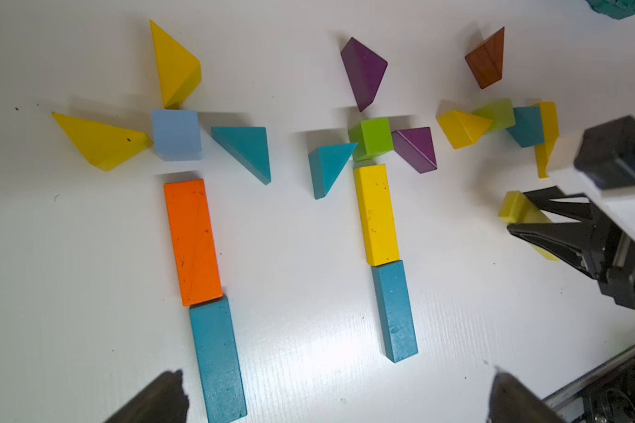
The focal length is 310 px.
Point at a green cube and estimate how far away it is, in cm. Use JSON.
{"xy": [370, 133], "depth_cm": 28.4}
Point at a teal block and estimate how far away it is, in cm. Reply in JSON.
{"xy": [209, 316], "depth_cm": 24.2}
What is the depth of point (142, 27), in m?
0.25
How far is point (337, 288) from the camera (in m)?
0.30
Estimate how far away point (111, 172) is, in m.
0.23
